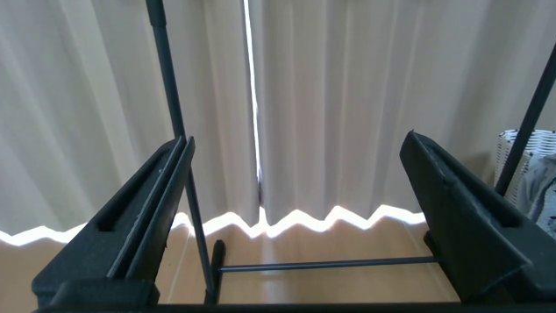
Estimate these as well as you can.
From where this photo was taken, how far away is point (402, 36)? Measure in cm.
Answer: 75.6 centimetres
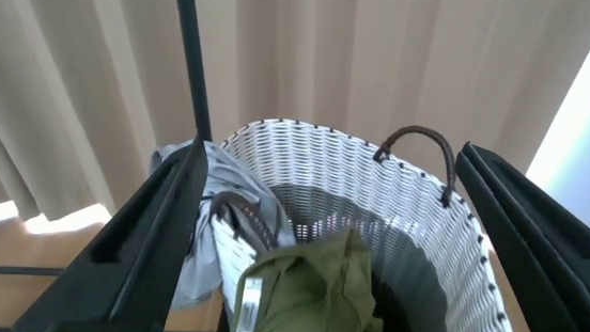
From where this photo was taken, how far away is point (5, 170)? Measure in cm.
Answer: 89.9 centimetres
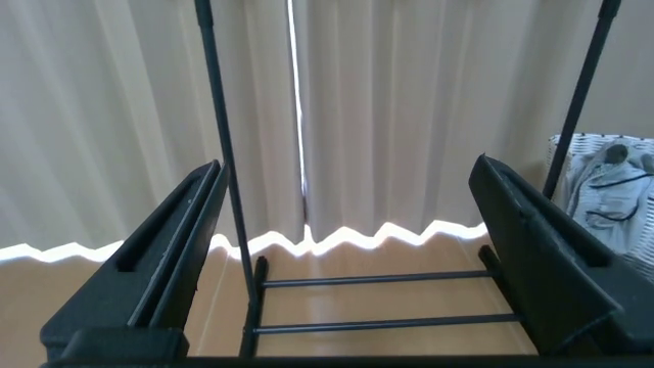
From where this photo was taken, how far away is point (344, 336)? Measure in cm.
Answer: 86.4 centimetres
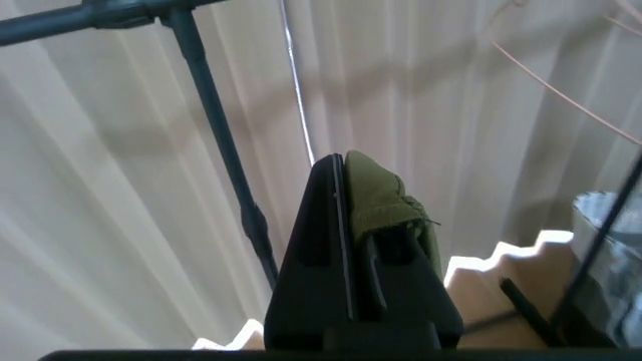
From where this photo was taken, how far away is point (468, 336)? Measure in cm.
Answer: 103.2 centimetres
